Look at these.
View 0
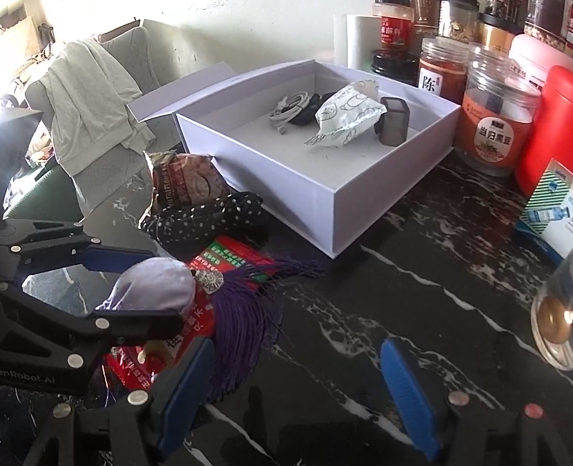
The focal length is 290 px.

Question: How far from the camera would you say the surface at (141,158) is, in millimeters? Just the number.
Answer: 800

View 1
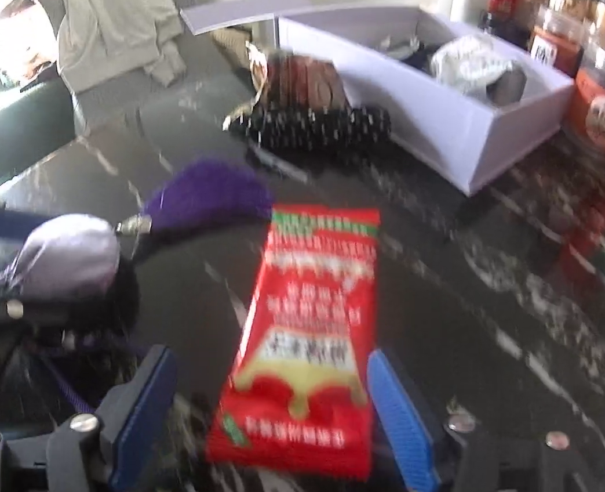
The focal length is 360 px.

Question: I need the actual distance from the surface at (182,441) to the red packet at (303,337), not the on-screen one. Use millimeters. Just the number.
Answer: 65

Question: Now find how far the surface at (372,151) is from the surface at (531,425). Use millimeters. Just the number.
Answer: 196

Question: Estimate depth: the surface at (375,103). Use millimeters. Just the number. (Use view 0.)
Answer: 237

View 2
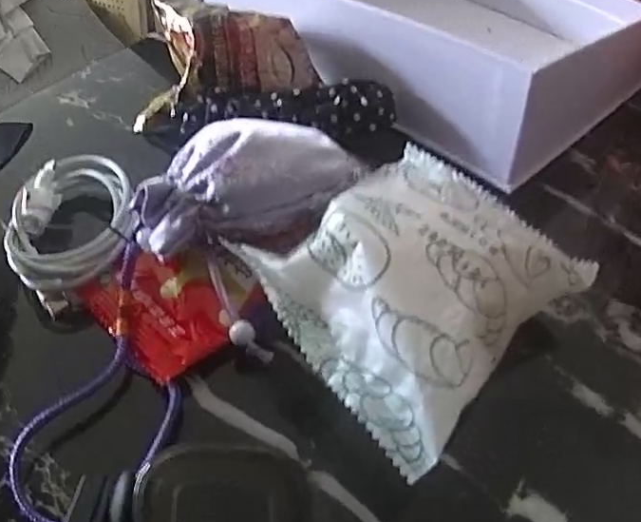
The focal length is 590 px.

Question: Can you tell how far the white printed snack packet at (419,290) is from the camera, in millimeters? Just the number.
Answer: 155

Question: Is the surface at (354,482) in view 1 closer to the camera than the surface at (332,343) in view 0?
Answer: Yes.

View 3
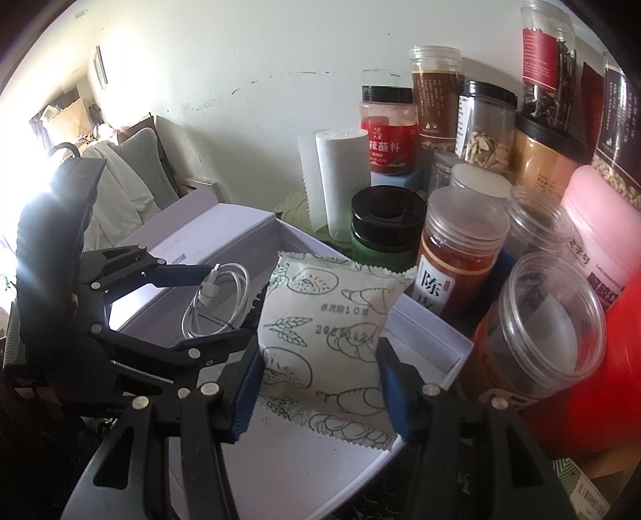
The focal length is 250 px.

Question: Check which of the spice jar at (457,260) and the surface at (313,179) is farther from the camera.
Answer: surface at (313,179)

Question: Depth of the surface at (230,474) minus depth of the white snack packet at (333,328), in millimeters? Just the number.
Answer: 41

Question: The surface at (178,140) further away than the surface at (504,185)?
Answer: Yes.

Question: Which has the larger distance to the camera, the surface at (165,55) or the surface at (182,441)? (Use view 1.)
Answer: surface at (165,55)

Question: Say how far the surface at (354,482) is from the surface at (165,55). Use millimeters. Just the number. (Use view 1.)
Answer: 948

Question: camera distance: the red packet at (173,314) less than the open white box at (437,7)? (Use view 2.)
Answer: Yes.

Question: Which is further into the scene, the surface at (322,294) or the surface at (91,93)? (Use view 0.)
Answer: surface at (91,93)

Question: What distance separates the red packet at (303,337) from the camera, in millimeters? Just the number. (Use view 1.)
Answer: 141

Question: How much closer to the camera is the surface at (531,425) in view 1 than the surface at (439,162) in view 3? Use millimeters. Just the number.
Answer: 91

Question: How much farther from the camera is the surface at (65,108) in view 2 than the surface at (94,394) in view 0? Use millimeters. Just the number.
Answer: 156

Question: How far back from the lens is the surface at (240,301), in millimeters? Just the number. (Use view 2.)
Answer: 189

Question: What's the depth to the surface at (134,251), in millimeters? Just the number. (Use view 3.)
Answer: 157

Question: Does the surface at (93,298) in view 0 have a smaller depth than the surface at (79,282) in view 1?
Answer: No.

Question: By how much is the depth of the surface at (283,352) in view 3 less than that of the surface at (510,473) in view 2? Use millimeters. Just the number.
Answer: 62

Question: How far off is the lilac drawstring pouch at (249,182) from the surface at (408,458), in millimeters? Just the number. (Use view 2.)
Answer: 95

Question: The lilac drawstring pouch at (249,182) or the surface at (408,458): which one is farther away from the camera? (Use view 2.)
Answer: lilac drawstring pouch at (249,182)

